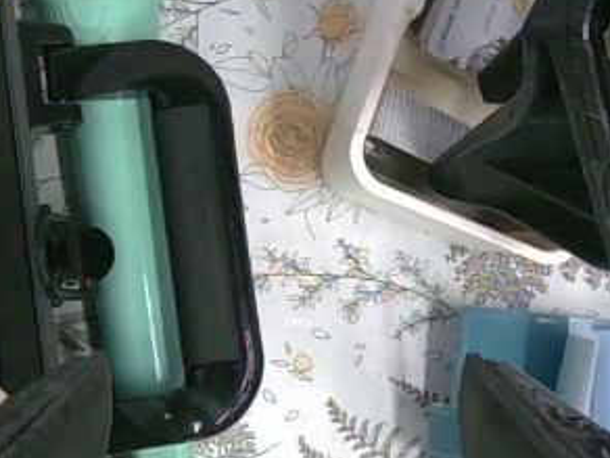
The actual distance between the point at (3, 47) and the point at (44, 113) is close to 25 millimetres.
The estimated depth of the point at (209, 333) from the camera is 302 millimetres.
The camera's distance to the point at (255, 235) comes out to 368 millimetres.
